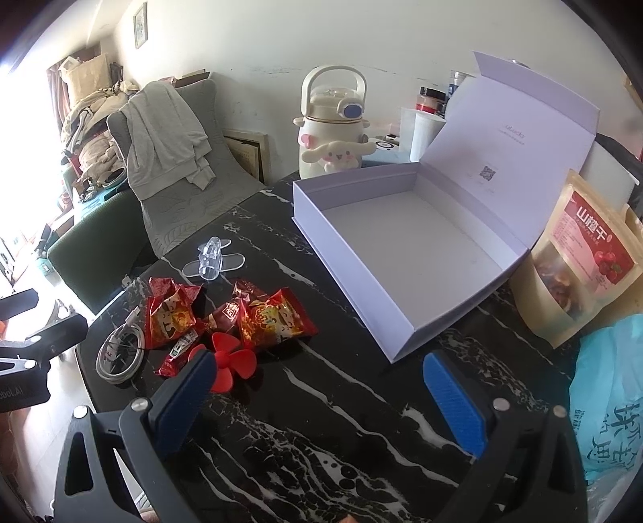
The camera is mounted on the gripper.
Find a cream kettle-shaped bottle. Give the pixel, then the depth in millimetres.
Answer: x=334, y=129, 281 millimetres
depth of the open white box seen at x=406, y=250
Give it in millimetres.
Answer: 291 millimetres
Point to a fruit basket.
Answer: Not in view
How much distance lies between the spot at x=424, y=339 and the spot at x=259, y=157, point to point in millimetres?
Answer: 950 millimetres
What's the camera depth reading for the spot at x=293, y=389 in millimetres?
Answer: 189 millimetres
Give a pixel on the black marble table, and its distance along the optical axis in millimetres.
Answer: x=322, y=423, 172 millimetres
